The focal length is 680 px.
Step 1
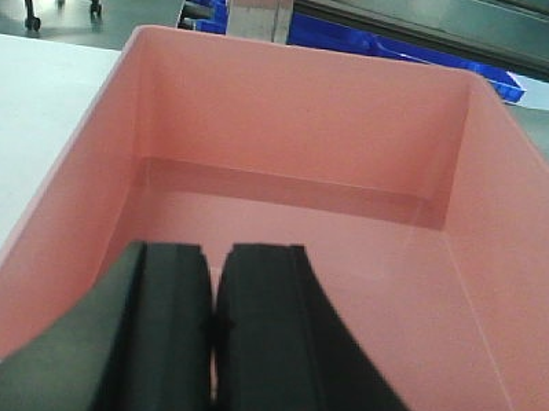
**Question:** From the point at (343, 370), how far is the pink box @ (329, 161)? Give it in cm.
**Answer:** 42.6 centimeters

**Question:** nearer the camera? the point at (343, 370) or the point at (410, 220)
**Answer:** the point at (343, 370)

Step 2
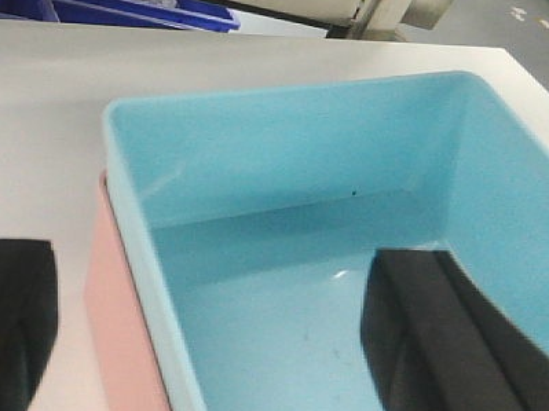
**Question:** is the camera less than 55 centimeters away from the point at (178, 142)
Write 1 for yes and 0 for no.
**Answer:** 1

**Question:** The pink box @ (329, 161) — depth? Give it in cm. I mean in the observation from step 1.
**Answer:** 50.4 centimeters

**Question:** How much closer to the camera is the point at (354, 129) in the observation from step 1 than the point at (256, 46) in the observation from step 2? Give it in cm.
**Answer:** 21.1 centimeters

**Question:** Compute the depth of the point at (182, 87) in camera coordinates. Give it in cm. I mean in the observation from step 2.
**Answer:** 60.2 centimeters

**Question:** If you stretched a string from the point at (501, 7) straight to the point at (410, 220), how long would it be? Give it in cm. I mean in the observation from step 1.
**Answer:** 34.5 centimeters

